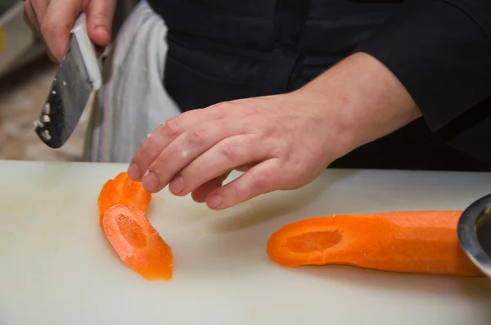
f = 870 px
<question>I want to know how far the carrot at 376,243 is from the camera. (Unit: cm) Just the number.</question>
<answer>73.4</answer>
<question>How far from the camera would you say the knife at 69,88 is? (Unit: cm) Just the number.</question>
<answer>80.6</answer>
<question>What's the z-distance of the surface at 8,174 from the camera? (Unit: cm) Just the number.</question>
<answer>86.8</answer>
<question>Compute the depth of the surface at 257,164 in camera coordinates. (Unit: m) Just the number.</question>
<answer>0.718</answer>
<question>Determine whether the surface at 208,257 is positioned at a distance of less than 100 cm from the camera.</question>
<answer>Yes</answer>
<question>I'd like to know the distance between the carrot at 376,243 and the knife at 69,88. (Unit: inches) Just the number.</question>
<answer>12.4</answer>
